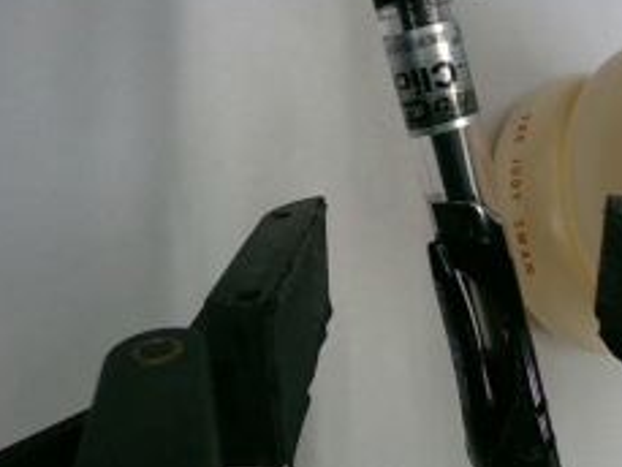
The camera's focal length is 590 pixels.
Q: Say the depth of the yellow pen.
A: No yellow pen in view, so I can't say.
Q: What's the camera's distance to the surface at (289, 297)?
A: About 7.8 centimeters.
